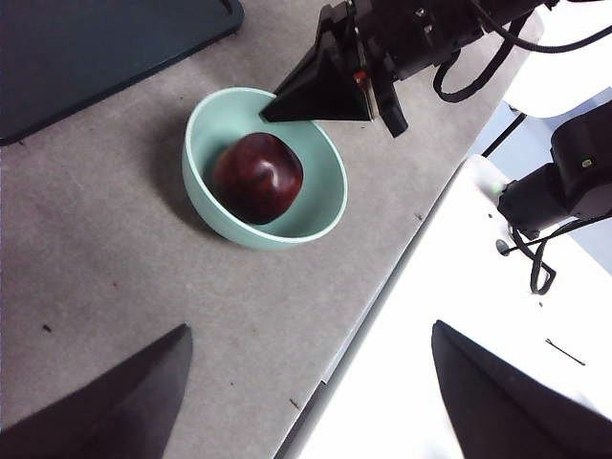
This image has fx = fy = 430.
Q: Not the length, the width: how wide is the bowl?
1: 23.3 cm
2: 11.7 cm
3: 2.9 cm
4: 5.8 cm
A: 2
